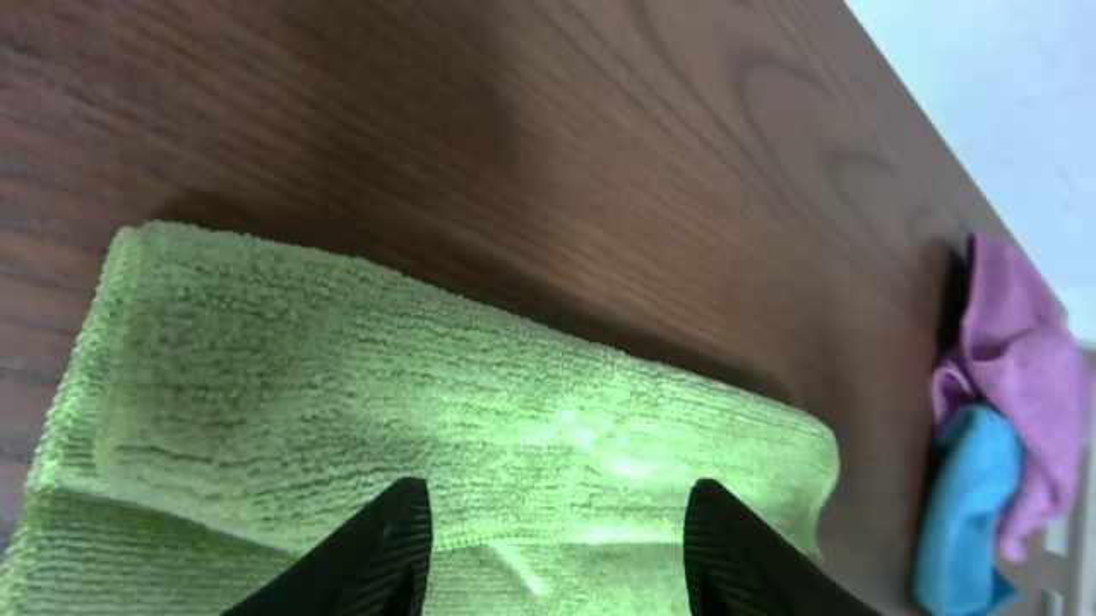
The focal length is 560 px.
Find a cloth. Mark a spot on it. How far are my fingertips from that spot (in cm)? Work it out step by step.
Where the fingertips would meet: pixel (547, 505), depth ~ 9.5 cm
Cloth: pixel (286, 377), depth ~ 13.4 cm
Ahead = object depth - fingertip depth = 13.4 - 9.5 = 3.9 cm
Right of the fingertips ~ -6.4 cm
Down from the fingertips ~ -1.7 cm
Distance = sqrt(ahead**2 + right**2 + down**2) = sqrt(3.9**2 + (-6.4)**2 + (-1.7)**2) = 7.7 cm
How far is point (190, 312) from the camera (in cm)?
12.2
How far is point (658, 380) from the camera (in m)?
0.206
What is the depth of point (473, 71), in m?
0.190
